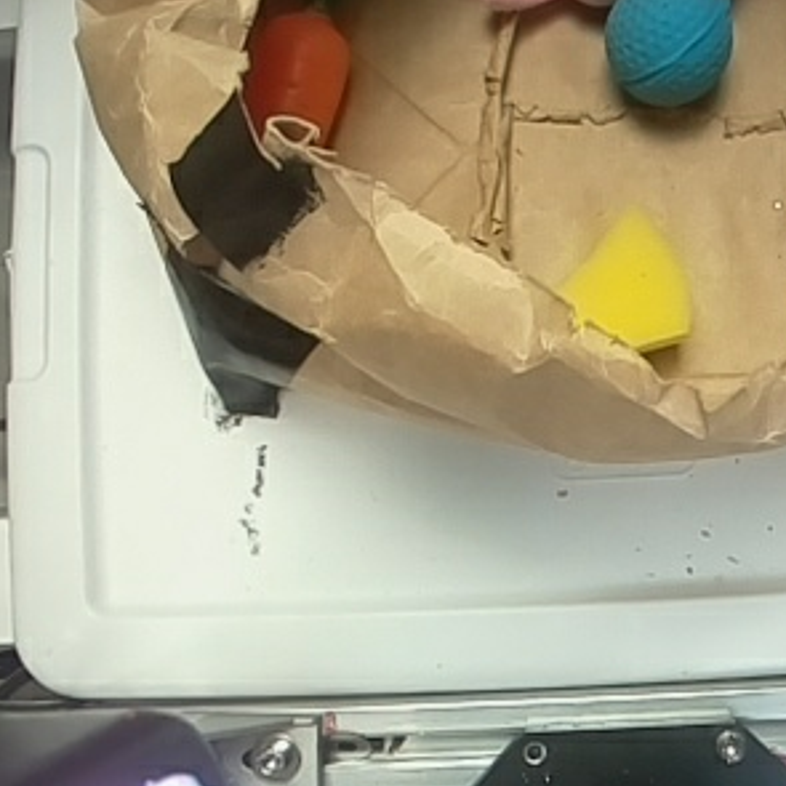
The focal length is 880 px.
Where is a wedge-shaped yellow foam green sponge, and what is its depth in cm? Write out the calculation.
Position in the image: (632, 286)
Edge pixels: (592, 253), (689, 333)
Span in pixels = √((689 - 592)² + (333 - 253)²) = 126 px
Physical span ≈ 3.9 cm
Distance from the camera = focal length × physical span / span in pixels = 880 × 3.9 / 126 = 27.2 cm
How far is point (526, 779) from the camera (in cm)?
25.4
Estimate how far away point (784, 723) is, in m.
0.28
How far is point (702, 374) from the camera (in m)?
0.29
